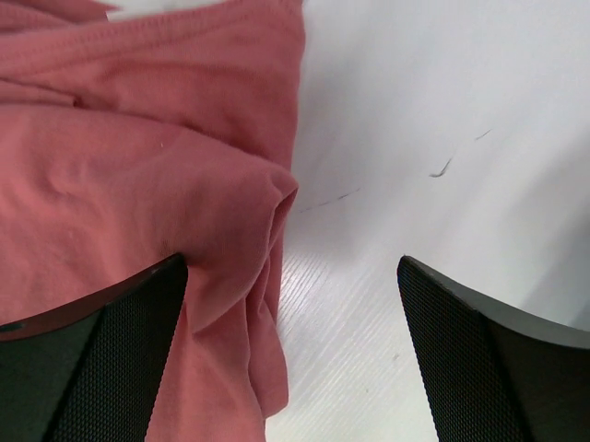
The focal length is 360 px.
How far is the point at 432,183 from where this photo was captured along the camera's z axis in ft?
0.68

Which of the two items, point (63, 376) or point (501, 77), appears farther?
point (501, 77)

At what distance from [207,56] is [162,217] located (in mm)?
71

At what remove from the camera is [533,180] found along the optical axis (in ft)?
0.70

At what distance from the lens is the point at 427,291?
0.12 metres

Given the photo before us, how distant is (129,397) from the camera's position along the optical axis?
10.2cm

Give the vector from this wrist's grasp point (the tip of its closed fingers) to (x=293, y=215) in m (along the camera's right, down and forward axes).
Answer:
(0.001, -0.021, 0.052)

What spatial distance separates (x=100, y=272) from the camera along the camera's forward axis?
0.515 ft

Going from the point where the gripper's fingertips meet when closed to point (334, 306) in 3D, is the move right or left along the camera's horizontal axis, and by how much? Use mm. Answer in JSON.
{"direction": "right", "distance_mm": 25}

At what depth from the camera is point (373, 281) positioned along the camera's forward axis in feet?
0.70

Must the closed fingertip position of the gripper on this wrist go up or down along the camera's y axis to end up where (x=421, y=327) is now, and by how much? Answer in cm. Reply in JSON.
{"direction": "down", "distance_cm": 1.9}

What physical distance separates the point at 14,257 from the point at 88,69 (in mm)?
86

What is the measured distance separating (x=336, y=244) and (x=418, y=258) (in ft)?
0.17

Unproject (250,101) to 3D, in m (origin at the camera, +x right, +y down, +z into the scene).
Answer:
(-0.021, -0.054, 0.164)

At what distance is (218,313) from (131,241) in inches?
1.82

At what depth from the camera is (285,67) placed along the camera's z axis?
16.6cm

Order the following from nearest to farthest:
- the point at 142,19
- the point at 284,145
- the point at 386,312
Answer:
the point at 142,19 → the point at 284,145 → the point at 386,312

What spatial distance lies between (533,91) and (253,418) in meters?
0.23

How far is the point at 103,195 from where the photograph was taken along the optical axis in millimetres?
145

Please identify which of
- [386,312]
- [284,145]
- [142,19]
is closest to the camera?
[142,19]

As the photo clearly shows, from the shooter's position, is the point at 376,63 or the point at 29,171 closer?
the point at 29,171

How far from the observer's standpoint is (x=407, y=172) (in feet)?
0.67

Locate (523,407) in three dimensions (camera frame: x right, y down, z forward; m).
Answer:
(0.044, 0.036, 0.070)

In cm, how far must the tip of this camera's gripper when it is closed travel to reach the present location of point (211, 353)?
5.3

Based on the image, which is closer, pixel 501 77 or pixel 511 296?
pixel 501 77

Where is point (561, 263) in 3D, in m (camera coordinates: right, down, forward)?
(0.169, 0.028, 0.227)

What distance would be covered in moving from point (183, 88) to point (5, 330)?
114mm
